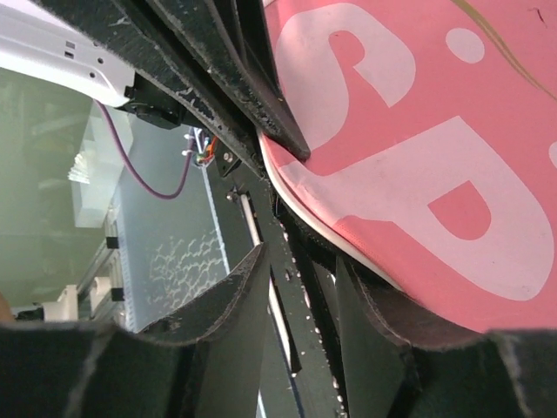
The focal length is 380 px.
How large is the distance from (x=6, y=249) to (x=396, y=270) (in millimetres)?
1950

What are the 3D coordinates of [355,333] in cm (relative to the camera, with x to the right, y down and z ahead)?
(1.9, 3.0, 9.1)

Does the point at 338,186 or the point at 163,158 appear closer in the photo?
the point at 338,186

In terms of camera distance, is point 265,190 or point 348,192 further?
point 265,190

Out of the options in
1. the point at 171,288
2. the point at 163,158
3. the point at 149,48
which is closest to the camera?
the point at 149,48

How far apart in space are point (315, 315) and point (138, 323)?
472 mm

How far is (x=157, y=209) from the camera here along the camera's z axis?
72.0 cm

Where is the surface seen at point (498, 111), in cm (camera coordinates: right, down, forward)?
(10.1, -4.5, 16.5)

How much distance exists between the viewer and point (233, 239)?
514mm

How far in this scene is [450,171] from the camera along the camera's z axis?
0.147 meters

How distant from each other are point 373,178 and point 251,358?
79mm

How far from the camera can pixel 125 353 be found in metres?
0.037

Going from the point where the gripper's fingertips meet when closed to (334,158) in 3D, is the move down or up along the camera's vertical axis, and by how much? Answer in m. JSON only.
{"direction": "up", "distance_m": 0.036}

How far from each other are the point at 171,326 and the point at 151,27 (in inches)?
3.16

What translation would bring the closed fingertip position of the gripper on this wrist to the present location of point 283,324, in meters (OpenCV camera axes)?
(-0.004, 0.114, 0.276)

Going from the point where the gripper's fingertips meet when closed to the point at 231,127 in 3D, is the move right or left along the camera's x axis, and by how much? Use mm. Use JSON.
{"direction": "left", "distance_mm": 25}

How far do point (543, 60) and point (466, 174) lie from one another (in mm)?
92

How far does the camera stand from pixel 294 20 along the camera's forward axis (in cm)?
17.0

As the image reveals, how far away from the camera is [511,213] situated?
0.142 metres

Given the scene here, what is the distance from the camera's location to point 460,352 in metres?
0.038

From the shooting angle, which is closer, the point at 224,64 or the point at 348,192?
the point at 224,64

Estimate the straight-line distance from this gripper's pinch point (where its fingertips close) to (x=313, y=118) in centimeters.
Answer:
5.3

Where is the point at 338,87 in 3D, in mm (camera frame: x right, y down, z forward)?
(25, -51, 156)

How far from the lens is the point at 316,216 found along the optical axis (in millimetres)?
121

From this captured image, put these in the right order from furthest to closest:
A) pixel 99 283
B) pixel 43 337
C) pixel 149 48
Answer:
pixel 99 283 → pixel 149 48 → pixel 43 337

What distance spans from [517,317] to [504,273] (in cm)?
1.6

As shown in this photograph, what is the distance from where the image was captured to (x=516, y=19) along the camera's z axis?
0.619ft
